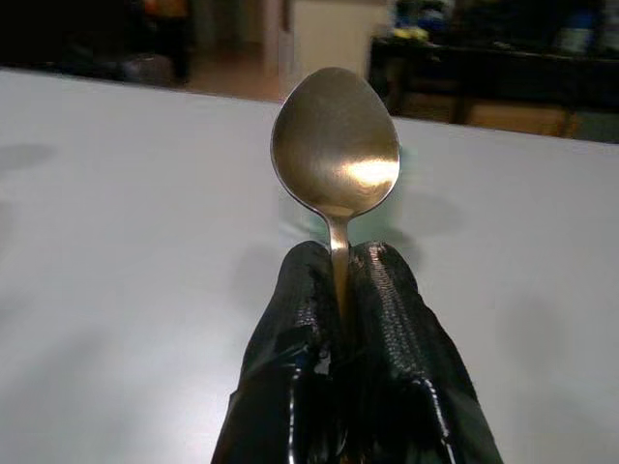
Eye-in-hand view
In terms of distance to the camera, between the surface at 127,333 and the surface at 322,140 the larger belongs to the surface at 127,333.
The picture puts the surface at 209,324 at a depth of 252 mm.
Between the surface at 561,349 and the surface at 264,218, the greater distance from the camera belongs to the surface at 264,218.
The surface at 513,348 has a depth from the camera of 248 mm.
